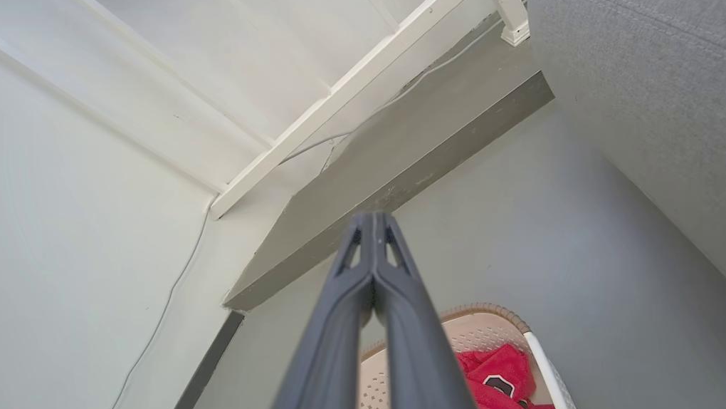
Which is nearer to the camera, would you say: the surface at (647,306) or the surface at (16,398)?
the surface at (647,306)
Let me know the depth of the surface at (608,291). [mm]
~427 millimeters
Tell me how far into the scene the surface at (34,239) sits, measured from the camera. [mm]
~710 millimeters
